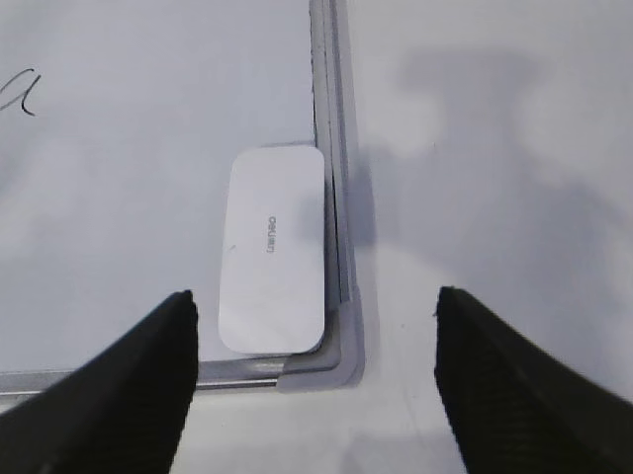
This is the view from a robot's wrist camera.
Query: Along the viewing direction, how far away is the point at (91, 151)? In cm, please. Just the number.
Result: 37.6
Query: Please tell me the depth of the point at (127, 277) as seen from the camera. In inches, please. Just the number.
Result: 13.0
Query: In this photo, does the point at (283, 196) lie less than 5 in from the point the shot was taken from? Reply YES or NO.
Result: NO
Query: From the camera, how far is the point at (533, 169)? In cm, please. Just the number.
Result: 33.1
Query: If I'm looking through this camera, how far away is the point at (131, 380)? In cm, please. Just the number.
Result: 8.2
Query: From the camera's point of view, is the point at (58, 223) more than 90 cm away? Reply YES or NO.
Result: NO
